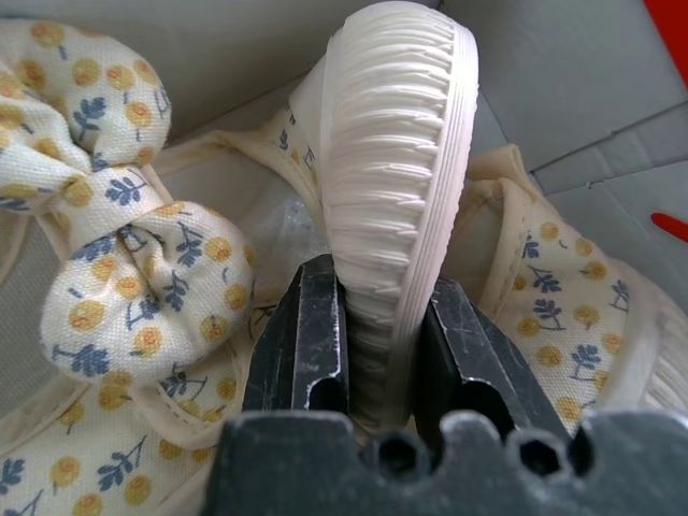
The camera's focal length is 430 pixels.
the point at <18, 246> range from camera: 10.6 centimeters
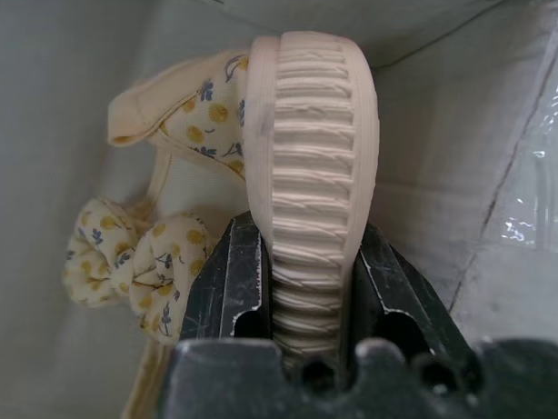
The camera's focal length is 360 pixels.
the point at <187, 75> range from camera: 10.2 centimeters
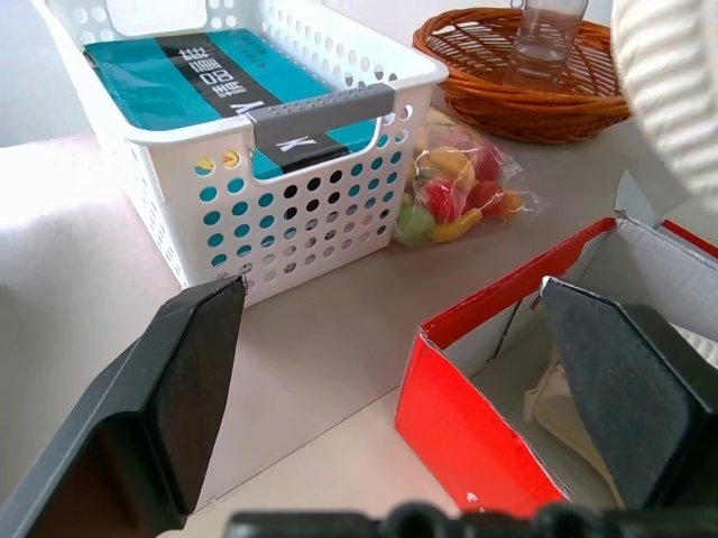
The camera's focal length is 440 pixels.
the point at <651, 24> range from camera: 14.0 centimeters
